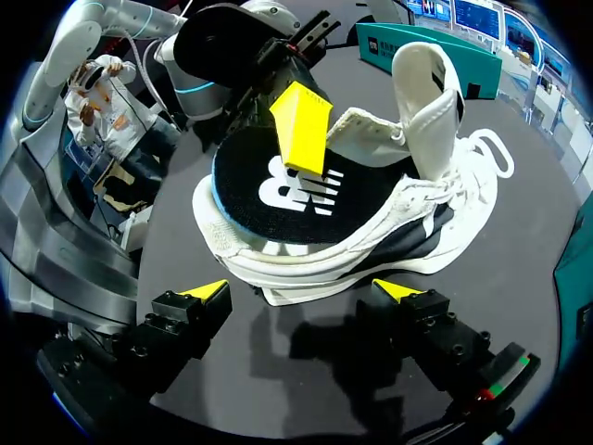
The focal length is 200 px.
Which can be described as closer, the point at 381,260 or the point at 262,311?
the point at 381,260

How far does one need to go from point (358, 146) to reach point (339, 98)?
296 mm

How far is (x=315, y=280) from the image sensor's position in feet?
0.403

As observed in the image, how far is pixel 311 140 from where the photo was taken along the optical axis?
0.084 m

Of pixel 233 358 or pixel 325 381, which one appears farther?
pixel 233 358

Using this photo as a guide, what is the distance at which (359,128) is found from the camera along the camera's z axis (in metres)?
0.115

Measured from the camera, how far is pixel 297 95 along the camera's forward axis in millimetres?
81

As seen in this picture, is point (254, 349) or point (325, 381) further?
point (254, 349)

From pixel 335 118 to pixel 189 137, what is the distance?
0.381m

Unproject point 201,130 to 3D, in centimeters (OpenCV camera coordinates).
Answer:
(-25.6, -22.1, 43.9)

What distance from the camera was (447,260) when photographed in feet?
0.457

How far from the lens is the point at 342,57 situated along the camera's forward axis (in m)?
0.540

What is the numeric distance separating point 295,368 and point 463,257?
0.654ft

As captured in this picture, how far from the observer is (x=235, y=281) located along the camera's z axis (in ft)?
0.653

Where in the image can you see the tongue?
[422, 103]

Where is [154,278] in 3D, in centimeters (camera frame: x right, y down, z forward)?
(-22.0, 9.8, 22.8)

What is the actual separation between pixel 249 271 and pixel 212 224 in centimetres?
3.5

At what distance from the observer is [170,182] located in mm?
346
